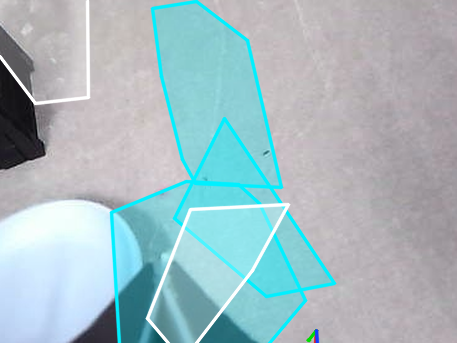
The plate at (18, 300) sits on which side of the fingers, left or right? I'd say left.
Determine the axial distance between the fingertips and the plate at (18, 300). Something like 0.273 metres.
